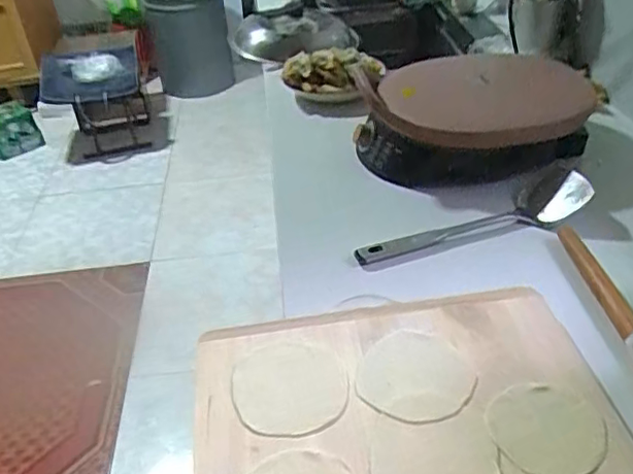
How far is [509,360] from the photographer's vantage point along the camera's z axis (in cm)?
56.4

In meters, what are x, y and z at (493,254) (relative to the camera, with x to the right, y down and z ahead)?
(0.220, 0.021, 0.748)

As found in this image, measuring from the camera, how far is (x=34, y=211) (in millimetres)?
2086

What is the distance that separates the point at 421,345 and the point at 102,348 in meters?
1.304

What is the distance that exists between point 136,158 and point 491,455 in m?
2.050

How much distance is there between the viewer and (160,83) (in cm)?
260.7

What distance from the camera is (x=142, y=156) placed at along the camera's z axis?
7.612ft

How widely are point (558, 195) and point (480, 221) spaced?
0.111m

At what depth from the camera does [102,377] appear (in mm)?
1560

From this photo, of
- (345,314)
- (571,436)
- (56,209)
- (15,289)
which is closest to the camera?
(571,436)

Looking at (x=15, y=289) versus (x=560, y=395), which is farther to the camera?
(x=15, y=289)

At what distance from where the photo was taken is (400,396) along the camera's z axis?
0.544m

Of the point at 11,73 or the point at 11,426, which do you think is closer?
the point at 11,426

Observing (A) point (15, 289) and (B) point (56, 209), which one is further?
(B) point (56, 209)

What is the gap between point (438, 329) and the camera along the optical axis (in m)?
0.606

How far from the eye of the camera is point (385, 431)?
518 mm

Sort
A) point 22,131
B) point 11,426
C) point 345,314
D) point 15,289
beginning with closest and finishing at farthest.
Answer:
1. point 345,314
2. point 11,426
3. point 15,289
4. point 22,131

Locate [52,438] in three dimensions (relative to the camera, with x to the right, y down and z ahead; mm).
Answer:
(-633, 482, 1438)

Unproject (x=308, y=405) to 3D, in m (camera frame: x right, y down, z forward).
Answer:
(-0.007, 0.151, 0.538)

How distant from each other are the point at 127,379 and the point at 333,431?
3.787 feet

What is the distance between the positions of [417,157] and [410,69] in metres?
0.156

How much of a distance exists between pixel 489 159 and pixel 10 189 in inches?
73.76

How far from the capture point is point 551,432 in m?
0.504
